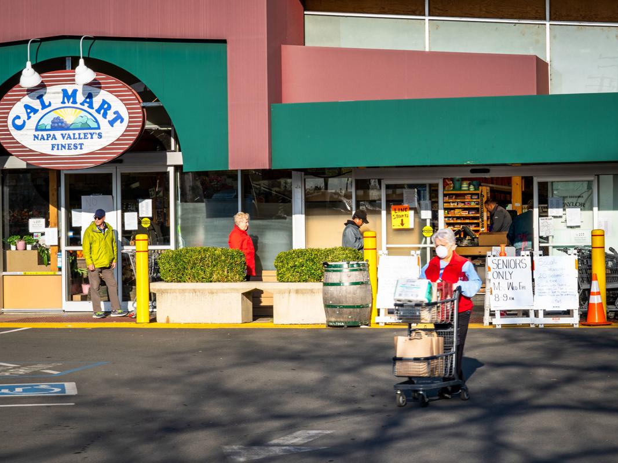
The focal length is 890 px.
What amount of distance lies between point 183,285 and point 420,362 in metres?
7.23

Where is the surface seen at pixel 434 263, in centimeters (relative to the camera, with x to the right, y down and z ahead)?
(129, 33, 917)

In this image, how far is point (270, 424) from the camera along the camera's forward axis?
8.01 meters

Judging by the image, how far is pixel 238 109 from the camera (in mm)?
15769

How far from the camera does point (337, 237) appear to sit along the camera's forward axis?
56.8 ft

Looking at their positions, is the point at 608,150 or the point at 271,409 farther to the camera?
the point at 608,150

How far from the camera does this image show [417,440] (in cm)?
723

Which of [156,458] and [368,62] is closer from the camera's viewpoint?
[156,458]

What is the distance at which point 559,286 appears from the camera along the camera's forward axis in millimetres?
14030

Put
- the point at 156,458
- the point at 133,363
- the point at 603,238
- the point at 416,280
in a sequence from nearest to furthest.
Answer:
the point at 156,458
the point at 416,280
the point at 133,363
the point at 603,238

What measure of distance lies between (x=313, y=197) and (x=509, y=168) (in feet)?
12.5

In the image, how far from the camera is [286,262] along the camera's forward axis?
48.9ft

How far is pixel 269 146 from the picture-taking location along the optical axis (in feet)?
51.9

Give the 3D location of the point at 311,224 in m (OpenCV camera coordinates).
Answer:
(0.06, -0.14, 17.31)

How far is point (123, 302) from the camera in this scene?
17581 millimetres

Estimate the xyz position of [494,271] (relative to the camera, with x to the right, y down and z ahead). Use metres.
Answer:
(2.90, 0.62, 13.98)

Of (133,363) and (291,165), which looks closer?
(133,363)

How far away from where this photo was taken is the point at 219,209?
56.7 ft

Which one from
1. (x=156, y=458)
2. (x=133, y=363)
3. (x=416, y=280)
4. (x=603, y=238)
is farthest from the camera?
(x=603, y=238)

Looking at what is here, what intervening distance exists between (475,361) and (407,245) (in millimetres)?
6583

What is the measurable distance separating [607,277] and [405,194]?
14.0ft

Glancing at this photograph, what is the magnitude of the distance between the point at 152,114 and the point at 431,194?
565cm

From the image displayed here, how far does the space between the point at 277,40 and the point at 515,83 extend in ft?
15.3
